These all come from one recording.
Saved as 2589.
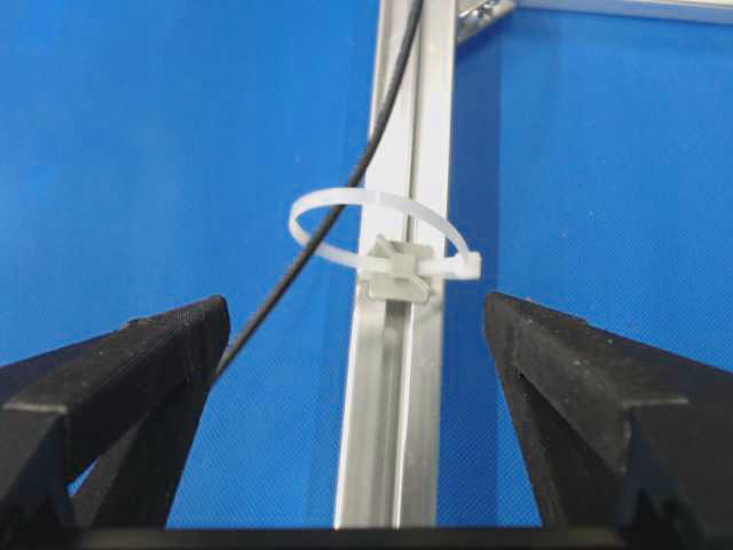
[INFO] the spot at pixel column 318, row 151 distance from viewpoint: 0.294 meters.
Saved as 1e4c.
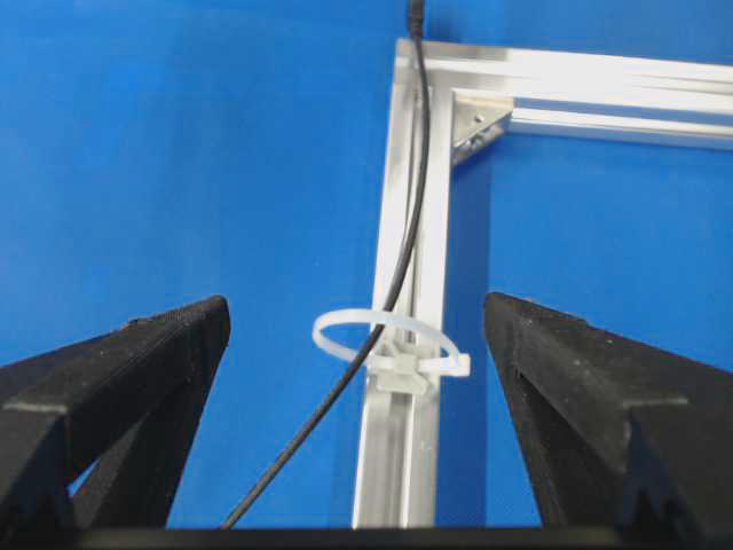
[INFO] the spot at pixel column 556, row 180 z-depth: 0.364 meters.
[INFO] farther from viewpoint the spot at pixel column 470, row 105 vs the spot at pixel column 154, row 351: The spot at pixel column 470, row 105.
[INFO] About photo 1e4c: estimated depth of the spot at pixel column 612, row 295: 0.336 meters.
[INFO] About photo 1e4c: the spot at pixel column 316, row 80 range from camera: 0.394 meters.
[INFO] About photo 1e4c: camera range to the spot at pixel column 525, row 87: 0.351 meters.
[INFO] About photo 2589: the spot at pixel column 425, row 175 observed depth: 0.265 meters.
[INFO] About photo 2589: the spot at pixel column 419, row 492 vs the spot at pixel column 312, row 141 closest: The spot at pixel column 419, row 492.
